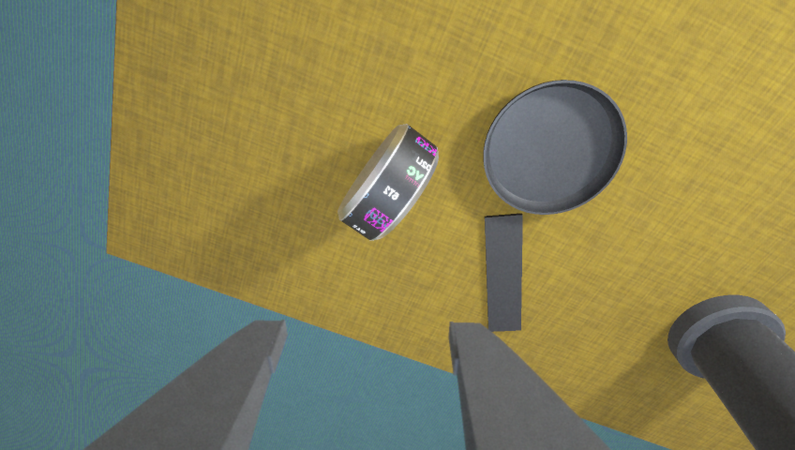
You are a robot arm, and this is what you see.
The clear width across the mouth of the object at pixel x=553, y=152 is 4.0 in.
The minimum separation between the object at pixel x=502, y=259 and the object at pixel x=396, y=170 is 2.9 in.
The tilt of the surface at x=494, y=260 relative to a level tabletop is 0°.
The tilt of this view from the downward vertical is 28°.
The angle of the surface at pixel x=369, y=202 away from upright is 87°.
